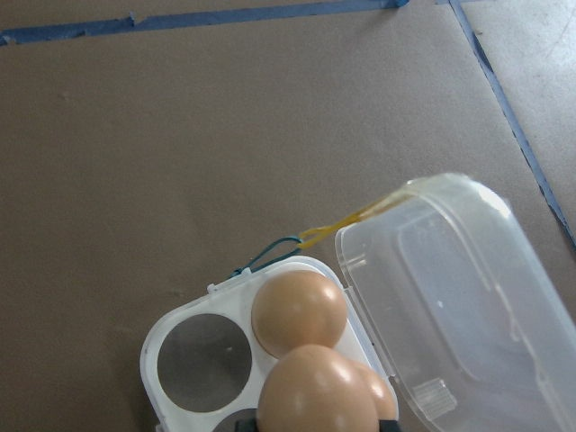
How much distance separates the camera from the point at x=453, y=248 (mm)?
The depth of the point at x=453, y=248 is 185 mm.

How much distance separates the camera from the point at x=490, y=206 (mm)?
Relative to the camera, the point at x=490, y=206 sits at a depth of 126 mm.

How far off is the point at x=398, y=48 from the point at x=490, y=206 (mm)?
The direct distance between the point at x=490, y=206 and the point at x=398, y=48 works out to 237 mm.

The point at x=398, y=48 closer than the point at x=72, y=226? Reply YES or NO.
NO

Tell me the distance from the viewpoint to the point at x=313, y=155. Measure in mm.
The camera sees the point at x=313, y=155 at a depth of 273 mm.

How far does the point at x=413, y=158 lie from the point of view of this shot (mm)?
From the viewpoint of this photo, the point at x=413, y=158 is 298 mm away.

